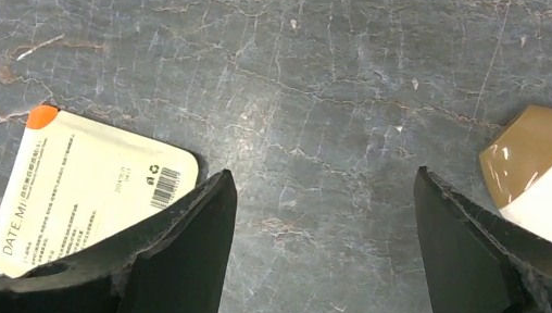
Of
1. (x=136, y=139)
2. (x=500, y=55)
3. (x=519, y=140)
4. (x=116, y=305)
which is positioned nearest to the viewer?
(x=116, y=305)

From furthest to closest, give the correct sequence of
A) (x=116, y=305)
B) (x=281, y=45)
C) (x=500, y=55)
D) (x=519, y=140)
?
(x=281, y=45) > (x=500, y=55) > (x=519, y=140) > (x=116, y=305)

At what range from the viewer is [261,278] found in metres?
0.26

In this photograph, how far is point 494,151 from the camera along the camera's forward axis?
20.5 centimetres

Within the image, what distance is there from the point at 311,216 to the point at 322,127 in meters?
0.05

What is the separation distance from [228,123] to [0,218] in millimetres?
148

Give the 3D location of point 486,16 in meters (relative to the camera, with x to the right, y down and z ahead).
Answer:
(0.107, -0.071, 0.224)

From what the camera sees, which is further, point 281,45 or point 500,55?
point 281,45

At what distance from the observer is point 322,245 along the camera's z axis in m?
0.25

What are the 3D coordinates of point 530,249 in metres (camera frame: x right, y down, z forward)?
(0.046, 0.017, 0.081)

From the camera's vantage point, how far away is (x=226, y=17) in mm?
262

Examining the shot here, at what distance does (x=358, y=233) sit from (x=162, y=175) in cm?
11.1

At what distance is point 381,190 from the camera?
0.24 m

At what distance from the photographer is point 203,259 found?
0.378 ft

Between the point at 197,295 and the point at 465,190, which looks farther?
the point at 465,190

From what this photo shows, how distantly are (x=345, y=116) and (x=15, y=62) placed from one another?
0.666 feet

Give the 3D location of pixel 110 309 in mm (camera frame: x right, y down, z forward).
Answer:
(-23, 21, 69)

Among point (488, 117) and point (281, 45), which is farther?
point (281, 45)

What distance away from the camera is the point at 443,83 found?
23.0 cm

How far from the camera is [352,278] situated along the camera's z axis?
242 millimetres

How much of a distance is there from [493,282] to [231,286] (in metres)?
0.20

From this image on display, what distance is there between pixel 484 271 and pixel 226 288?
19.5cm

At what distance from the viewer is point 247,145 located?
258 mm
